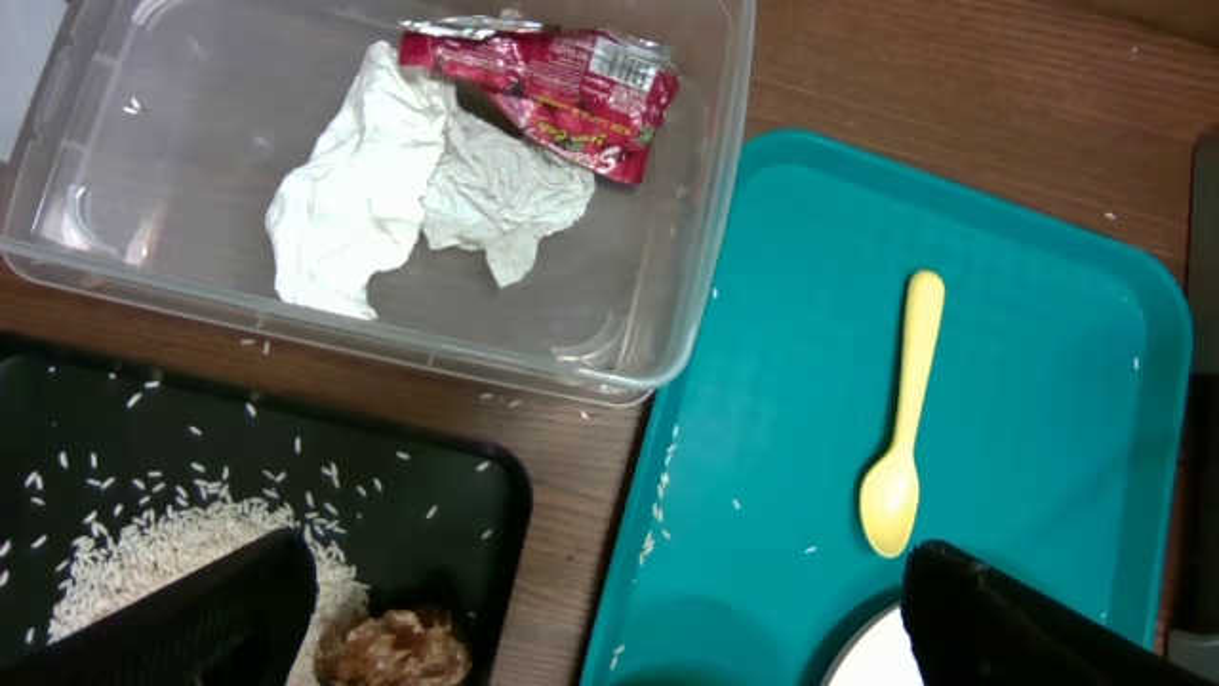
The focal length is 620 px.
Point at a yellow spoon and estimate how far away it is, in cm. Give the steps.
Position in the image: (890, 483)
Opposite edges: (878, 551), (934, 273)
Span in pixels = √((934 − 878)² + (551 − 273)²) = 284 px
Actual span ≈ 15.8 cm
Depth = focal length × actual span / span in pixels = 620 × 15.8 / 284 = 34.5 cm
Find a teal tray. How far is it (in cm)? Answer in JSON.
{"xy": [759, 584], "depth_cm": 32.4}
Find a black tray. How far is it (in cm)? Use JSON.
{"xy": [425, 561], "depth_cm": 30.2}
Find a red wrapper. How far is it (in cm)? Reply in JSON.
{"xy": [581, 84], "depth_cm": 31.6}
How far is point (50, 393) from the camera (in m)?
0.29
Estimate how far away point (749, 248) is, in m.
0.35
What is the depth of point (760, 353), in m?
0.34
